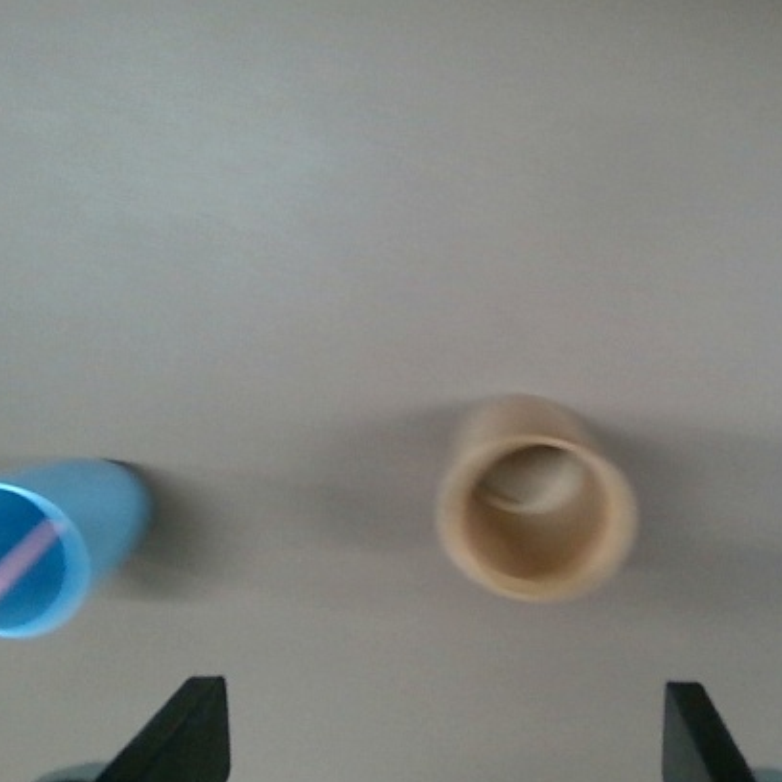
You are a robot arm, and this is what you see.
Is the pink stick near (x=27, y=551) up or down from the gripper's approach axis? Down.
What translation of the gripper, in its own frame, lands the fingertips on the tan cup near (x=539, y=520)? 1.4 in right; 1.1 in down; 10.9 in forward.
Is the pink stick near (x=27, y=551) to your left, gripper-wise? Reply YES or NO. YES.
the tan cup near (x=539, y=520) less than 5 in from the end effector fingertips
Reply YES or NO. NO.
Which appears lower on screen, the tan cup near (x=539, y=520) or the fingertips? The fingertips.
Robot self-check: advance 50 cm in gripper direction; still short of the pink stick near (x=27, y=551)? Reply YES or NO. NO.
